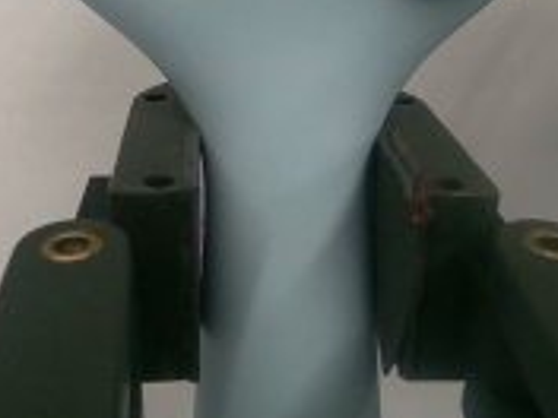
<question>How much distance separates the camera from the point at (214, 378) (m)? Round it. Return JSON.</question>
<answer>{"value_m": 0.09}</answer>
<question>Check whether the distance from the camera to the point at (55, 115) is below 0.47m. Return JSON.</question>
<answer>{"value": true}</answer>
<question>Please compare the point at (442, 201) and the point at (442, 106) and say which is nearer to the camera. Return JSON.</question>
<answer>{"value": "point at (442, 201)"}</answer>
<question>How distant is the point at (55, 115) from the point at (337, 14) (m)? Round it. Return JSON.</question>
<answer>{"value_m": 0.13}</answer>
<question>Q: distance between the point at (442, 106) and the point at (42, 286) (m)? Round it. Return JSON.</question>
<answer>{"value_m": 0.16}</answer>
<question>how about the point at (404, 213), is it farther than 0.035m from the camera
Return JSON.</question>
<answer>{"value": true}</answer>
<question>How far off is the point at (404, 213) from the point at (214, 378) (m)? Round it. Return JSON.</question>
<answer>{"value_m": 0.03}</answer>
